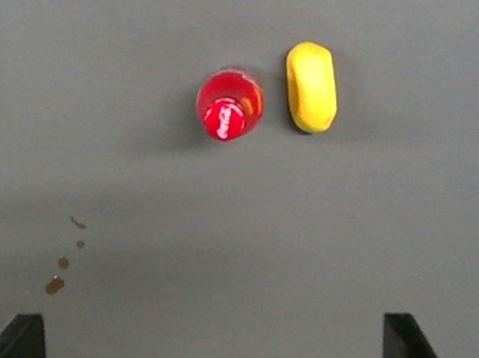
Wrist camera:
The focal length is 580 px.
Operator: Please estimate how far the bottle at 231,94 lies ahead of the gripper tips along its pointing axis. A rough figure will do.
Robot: About 0.25 m
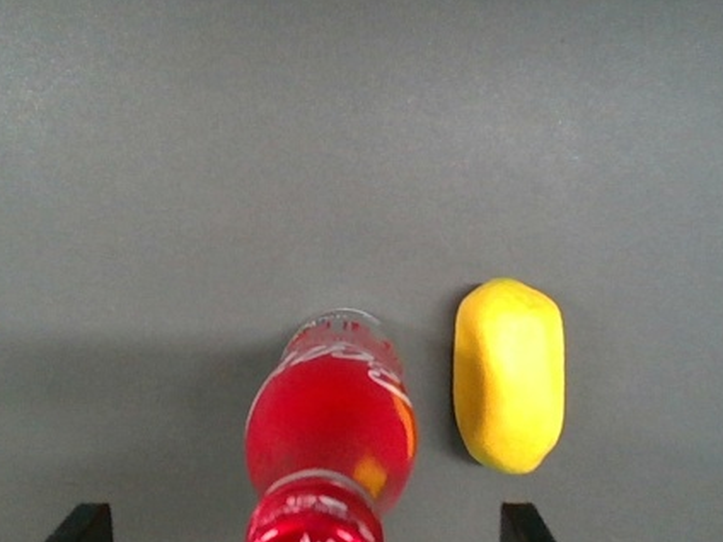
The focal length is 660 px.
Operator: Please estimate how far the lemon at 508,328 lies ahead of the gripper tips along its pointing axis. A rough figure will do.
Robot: About 0.11 m
